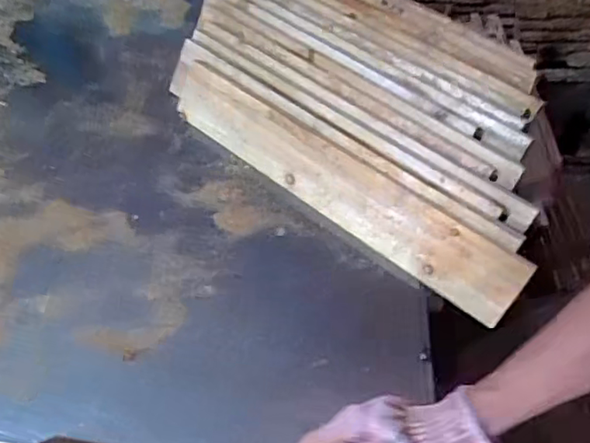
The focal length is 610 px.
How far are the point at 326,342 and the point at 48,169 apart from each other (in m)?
0.423

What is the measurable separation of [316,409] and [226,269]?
18.6 centimetres

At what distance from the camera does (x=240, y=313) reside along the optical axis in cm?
66.4

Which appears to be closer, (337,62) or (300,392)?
(300,392)

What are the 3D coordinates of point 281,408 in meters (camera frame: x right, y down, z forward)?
(-0.014, 0.190, 0.616)

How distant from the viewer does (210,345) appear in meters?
0.642

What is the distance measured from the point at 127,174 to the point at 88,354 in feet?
0.789

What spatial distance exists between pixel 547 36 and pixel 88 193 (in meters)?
1.229

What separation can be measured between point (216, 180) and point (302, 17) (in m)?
0.269

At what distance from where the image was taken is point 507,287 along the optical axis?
61.5 centimetres

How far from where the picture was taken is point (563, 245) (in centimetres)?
119.0

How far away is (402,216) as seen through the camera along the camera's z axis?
667 millimetres

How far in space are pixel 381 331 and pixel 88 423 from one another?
1.031ft

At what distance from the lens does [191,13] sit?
3.299 ft

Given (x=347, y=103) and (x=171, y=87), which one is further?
(x=171, y=87)

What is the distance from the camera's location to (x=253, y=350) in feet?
2.110

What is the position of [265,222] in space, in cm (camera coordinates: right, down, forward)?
(-3.6, 0.1, 73.0)

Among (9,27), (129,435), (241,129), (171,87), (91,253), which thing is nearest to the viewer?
(129,435)

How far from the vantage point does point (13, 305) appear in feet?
2.162

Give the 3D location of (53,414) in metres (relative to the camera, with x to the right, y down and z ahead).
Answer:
(-0.240, 0.192, 0.601)

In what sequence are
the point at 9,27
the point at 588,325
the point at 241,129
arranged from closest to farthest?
1. the point at 588,325
2. the point at 241,129
3. the point at 9,27

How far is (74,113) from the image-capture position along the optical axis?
32.91 inches

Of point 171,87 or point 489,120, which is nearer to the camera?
point 489,120
